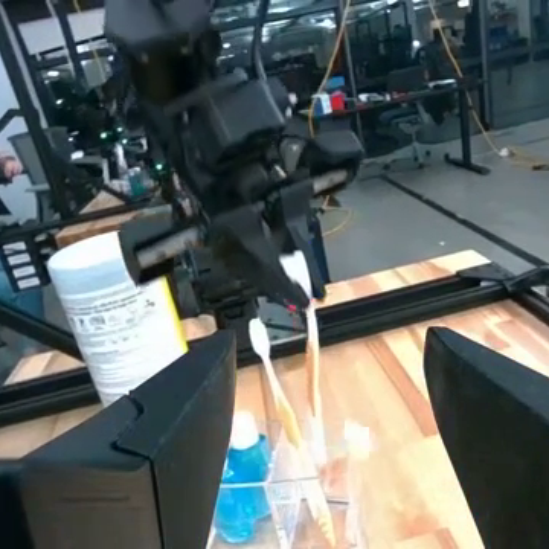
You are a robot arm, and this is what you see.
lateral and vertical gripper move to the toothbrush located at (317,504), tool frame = 0.8 cm right, then 24.6 cm down
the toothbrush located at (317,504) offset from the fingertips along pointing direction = 19.5 cm
